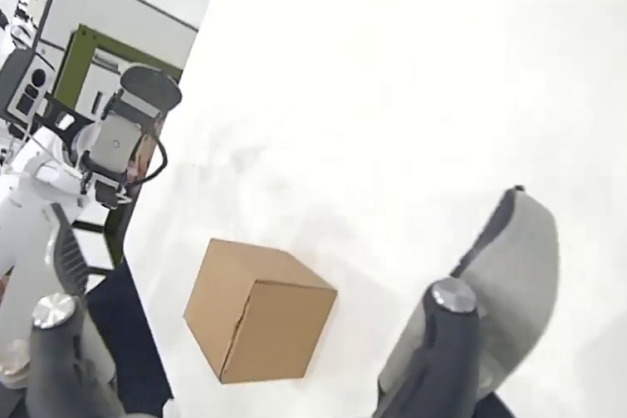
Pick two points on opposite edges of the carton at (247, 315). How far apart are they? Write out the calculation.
Real span ≈ 11.8 cm
Endpoints: (189, 294), (318, 341)
Apparent span = √((318 - 189)² + (341 - 294)²) = 137 px
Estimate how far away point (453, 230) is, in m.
0.252
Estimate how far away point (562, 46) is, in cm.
22.0
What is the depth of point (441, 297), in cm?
7.9
